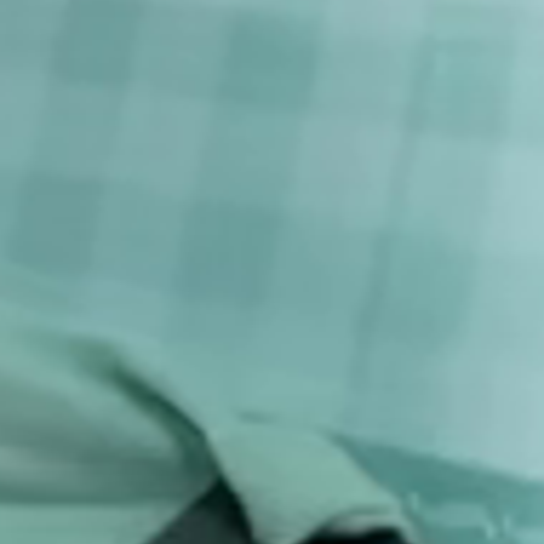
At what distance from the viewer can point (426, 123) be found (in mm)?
521

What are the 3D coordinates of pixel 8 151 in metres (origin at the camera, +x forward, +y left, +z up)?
(0.573, 0.115, 0.053)

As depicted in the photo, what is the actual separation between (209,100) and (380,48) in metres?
0.07

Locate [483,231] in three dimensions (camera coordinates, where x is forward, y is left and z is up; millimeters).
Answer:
(507, -82, 16)

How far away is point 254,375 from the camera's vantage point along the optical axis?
20.63 inches

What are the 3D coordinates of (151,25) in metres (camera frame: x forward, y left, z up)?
(0.563, 0.052, 0.106)

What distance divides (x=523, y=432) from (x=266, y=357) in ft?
0.34

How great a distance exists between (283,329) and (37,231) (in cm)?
12.0

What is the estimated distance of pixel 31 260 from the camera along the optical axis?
22.08 inches

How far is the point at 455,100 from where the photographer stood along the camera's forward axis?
519 mm

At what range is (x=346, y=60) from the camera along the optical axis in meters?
0.54

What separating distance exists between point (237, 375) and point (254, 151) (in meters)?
0.09

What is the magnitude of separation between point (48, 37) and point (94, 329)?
134 mm

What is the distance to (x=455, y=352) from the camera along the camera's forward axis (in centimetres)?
50.1

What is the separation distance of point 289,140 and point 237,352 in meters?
0.09

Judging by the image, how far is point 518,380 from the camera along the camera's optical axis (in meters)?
0.49

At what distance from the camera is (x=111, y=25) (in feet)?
1.86

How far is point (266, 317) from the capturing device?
0.53 metres
